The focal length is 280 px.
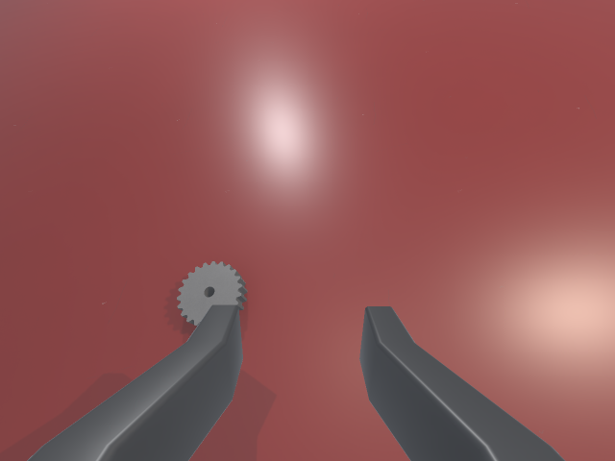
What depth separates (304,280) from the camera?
0.16m

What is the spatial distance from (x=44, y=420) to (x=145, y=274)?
8.1cm

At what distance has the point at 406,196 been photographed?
18.5cm

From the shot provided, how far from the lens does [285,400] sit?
5.34 inches

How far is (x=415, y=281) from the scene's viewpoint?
15.8cm

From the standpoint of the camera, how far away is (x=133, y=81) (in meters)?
0.28

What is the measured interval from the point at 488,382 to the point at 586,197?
0.435ft

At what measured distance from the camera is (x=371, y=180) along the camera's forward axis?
194 millimetres

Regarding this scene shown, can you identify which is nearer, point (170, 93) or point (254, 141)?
point (254, 141)

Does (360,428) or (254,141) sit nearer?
(360,428)

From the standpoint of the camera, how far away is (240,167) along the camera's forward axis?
21.0 cm

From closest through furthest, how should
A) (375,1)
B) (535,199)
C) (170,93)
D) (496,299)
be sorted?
(496,299), (535,199), (170,93), (375,1)

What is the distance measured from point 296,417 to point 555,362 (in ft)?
0.41

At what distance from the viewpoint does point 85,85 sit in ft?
0.92

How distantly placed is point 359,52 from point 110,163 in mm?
238

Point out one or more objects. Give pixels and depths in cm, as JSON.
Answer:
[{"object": "gear", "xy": [206, 287], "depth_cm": 15.5}]

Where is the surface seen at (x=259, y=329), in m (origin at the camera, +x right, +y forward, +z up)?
(-0.026, 0.153, -0.054)

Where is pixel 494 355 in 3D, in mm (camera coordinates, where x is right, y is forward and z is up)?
(90, 137, -61)
